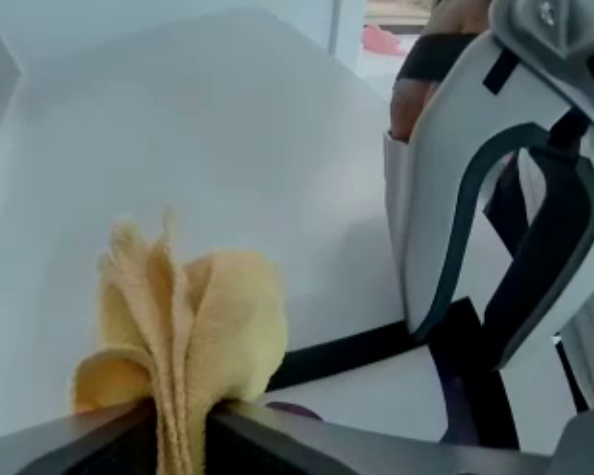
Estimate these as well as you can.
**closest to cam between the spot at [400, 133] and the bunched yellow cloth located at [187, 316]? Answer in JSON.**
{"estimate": "bunched yellow cloth located at [187, 316]"}

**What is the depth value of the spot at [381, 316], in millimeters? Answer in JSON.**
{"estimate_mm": 152}

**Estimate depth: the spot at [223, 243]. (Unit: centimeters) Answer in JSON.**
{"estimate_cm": 16.0}

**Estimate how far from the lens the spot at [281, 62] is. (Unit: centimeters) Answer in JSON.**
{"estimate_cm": 28.2}

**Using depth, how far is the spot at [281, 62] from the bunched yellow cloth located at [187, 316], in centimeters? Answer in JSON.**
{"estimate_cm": 27.7}

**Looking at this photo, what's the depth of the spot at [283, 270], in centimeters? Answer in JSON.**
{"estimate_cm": 15.7}

